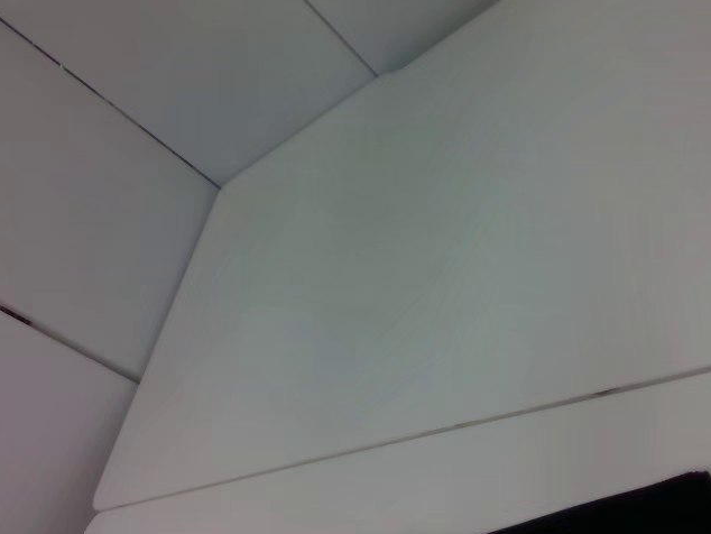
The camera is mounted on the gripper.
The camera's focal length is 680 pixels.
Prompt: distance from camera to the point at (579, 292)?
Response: 48.7 cm

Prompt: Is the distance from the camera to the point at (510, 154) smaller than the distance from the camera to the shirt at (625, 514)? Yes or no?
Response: No

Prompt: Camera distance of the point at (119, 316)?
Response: 102.9 cm

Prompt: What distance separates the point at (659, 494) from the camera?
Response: 36.5 cm

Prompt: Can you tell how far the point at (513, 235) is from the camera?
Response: 57.5 cm

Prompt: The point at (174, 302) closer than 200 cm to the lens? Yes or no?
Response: Yes

